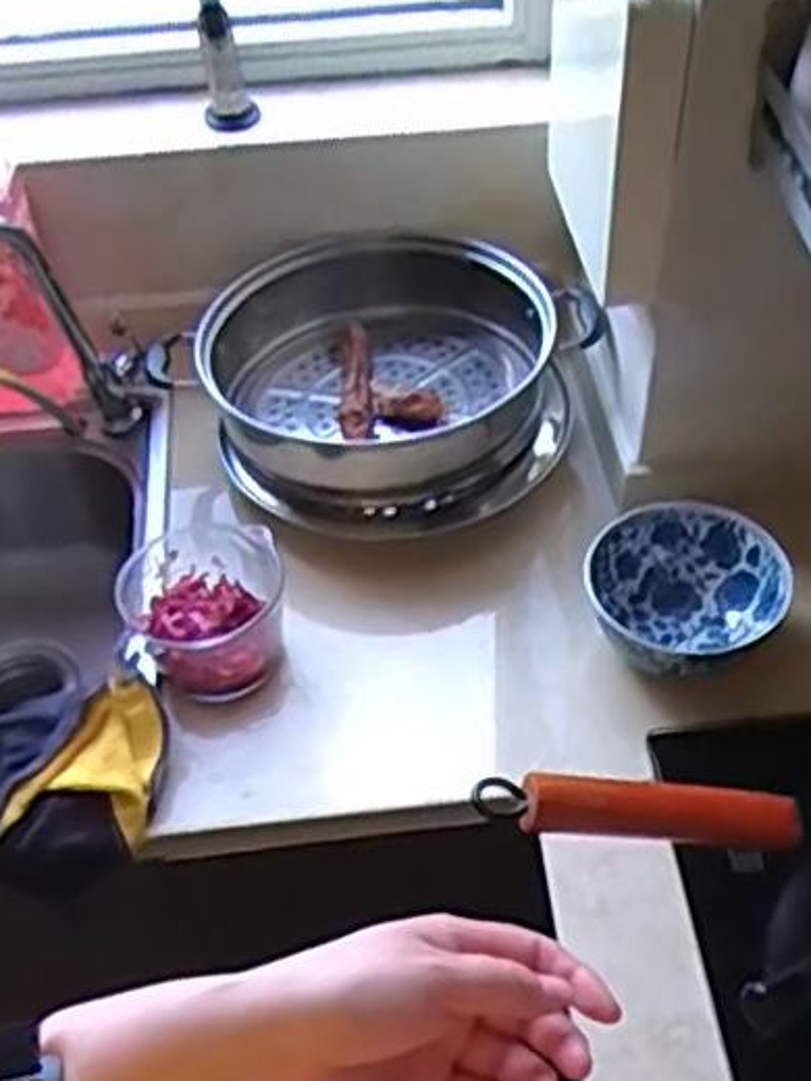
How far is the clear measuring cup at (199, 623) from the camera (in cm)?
86.5
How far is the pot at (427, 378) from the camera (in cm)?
98.9
